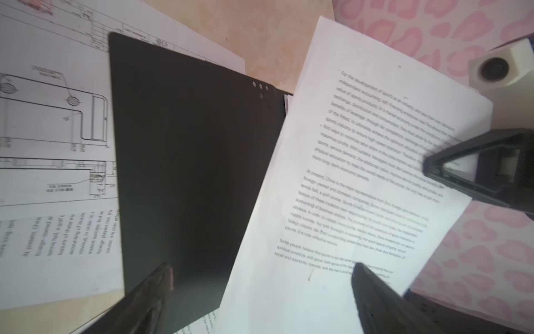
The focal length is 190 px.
The printed sheet @ (x=346, y=188): how far in front of the fingers, along the direction the hand points, in centimetres? Tell me briefly.
=> Still 7.9 cm.
Is the gripper pointing at the printed sheet @ (x=346, y=188) tightly enough, meaning within 5 cm?
=> no
